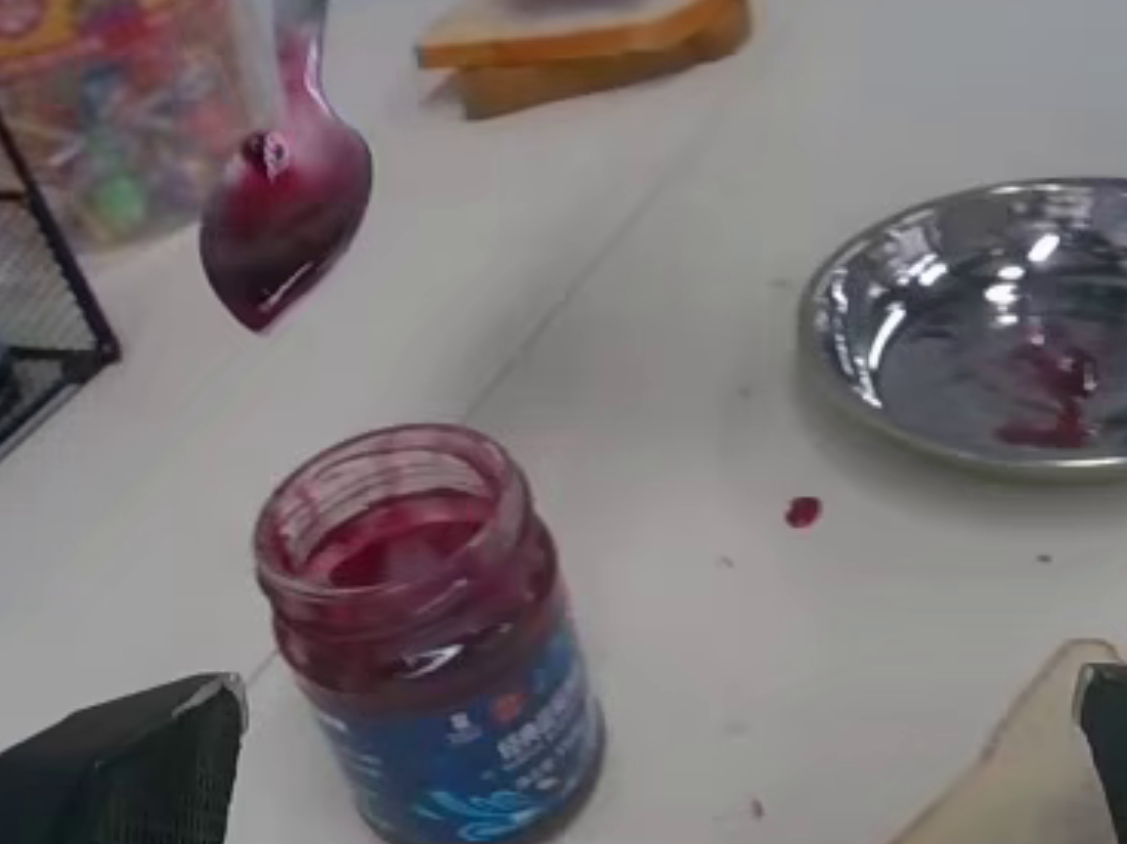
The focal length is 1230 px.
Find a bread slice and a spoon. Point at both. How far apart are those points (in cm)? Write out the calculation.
Bread slice: at (581, 10), depth: about 55.6 cm
Spoon: at (290, 204), depth: about 19.6 cm
Offset in the image plane: about 21.4 cm
Depth offset = 55.6 - 19.6 = 36.0 cm
Total distance = sqrt(offset in the image plane^2 + depth offset^2) = sqrt(21.4^2 + 36.0^2) = 41.9 cm
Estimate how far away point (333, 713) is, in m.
0.228
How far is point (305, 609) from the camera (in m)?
0.213
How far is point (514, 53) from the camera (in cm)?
54.9
